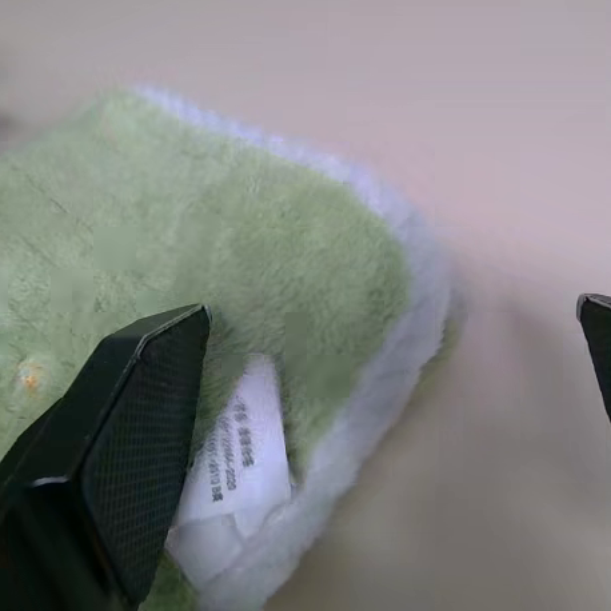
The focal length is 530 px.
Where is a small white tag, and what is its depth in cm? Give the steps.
Location: (238, 478)
Edges: (210, 435), (290, 477)
Apparent size = sqrt((290 - 210)**2 + (477 - 435)**2) = 90 px
True size ~ 1.7 cm
Depth = focal length * true size / apparent size = 530 * 1.7 / 90 = 10.0 cm
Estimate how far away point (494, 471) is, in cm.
10.7
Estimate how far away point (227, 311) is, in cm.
11.9
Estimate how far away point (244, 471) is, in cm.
9.5
